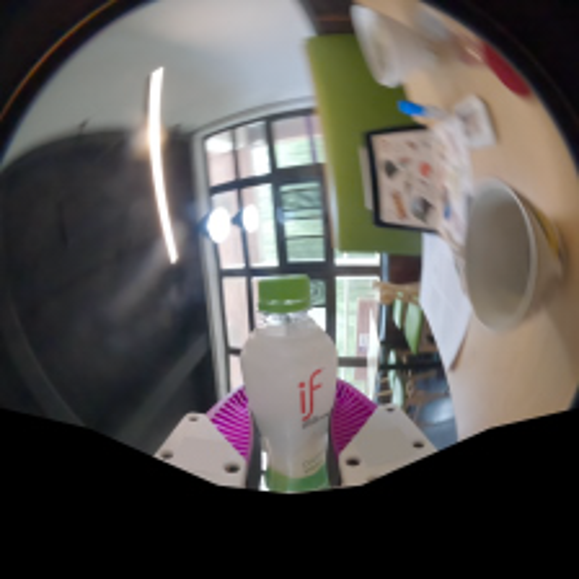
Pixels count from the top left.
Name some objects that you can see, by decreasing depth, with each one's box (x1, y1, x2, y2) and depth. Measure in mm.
green chair: [393, 300, 408, 328], 2260 mm
green chair: [403, 302, 437, 354], 1566 mm
tablet with black frame: [367, 124, 442, 233], 393 mm
white paper sheet: [419, 233, 470, 370], 372 mm

